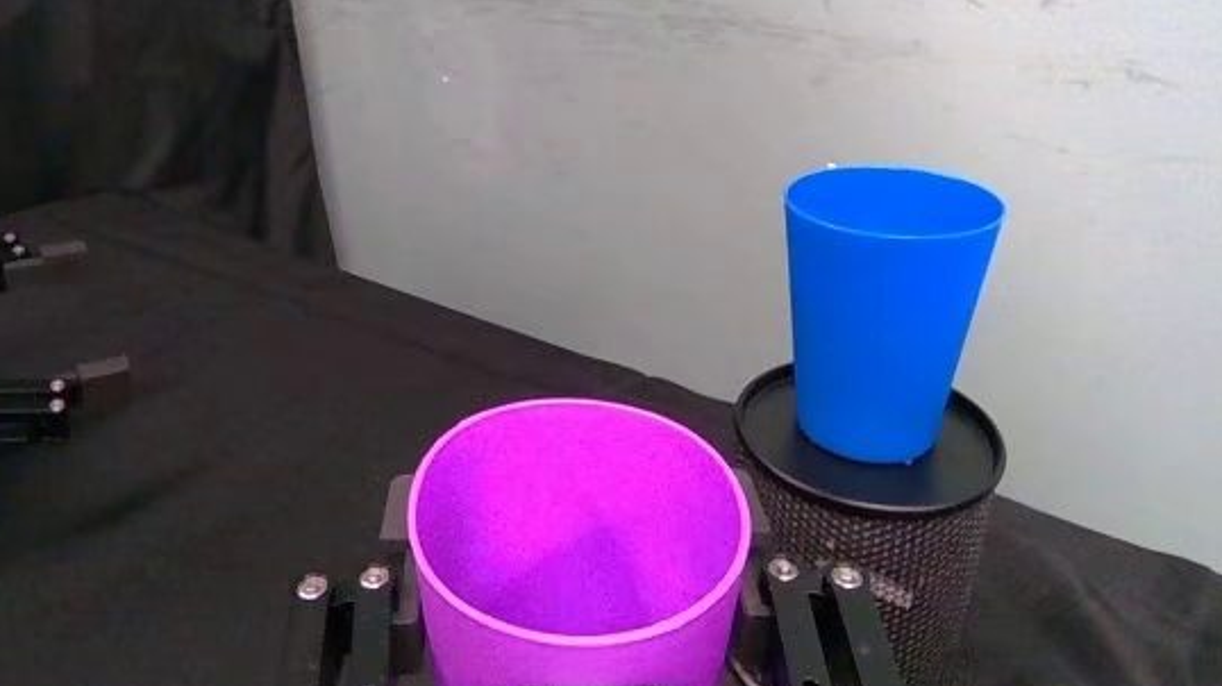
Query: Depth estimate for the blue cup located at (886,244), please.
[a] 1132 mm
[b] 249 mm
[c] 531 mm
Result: b
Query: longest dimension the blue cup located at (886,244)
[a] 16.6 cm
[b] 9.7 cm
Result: b
